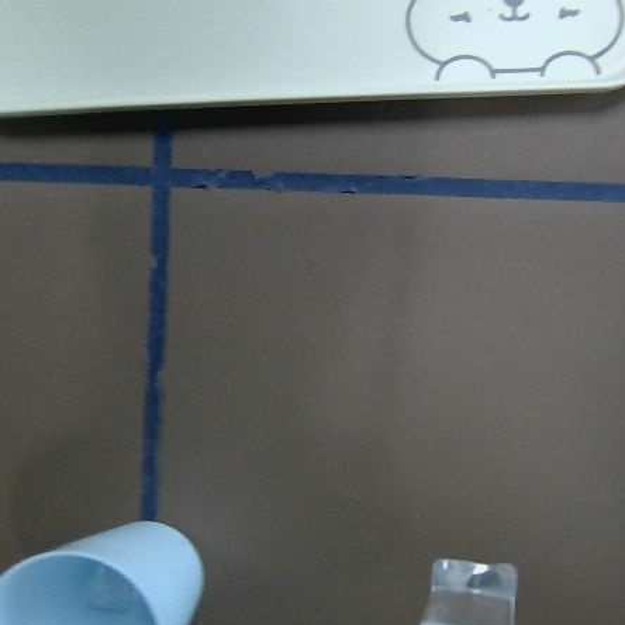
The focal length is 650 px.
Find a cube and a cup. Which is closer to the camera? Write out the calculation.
Cube: at (472, 613), depth ≈ 16.2 cm
Cup: at (83, 601), depth ≈ 31.6 cm
Depths: 16.2 < 31.6
Closer: cube
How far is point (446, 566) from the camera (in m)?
0.17
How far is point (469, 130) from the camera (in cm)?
33.8
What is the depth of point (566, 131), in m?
0.34
